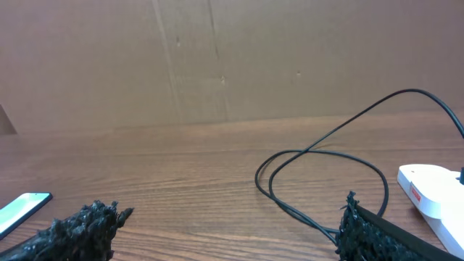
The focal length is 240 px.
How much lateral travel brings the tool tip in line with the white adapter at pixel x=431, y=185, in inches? Close to 9.1 inches to the right.
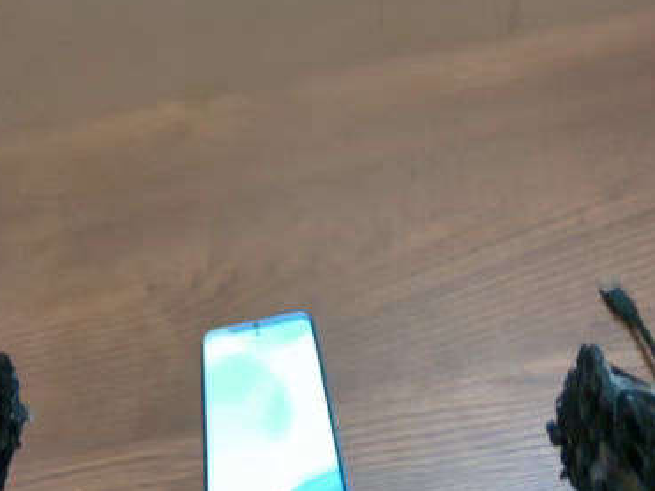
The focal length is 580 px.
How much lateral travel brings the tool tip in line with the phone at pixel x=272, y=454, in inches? Close to 0.6 inches to the left.
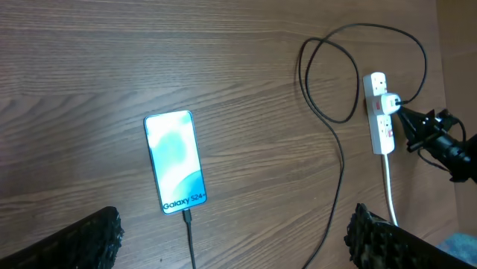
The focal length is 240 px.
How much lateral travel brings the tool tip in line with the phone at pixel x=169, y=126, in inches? Close to 4.4 inches to the left.
